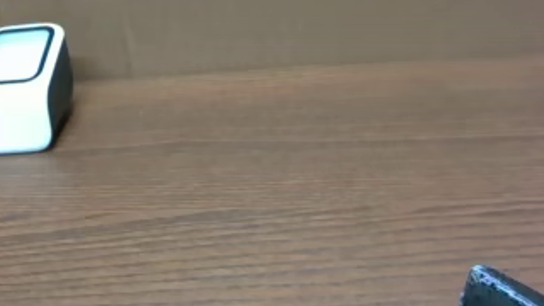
A string stretched from the point at (259,264) to the point at (133,209) would measure eleven centimetres.
Out of the point at (364,300) and the point at (133,209), the one further from the camera is the point at (133,209).
Along the camera's viewing axis, the point at (164,274) is thirty-six centimetres out.
Taking depth into account, the point at (17,55) and the point at (364,300) are thirty-eight centimetres apart.
The point at (141,230) sits thirty-nine centimetres from the camera.
Relative to the camera, the point at (361,225) sits at a depth of thirty-nine centimetres.
Between the point at (259,264) and the point at (17,55), the one that lies farther from the camera is the point at (17,55).
The estimated distance from the point at (141,230) to the point at (164,274) is five centimetres.
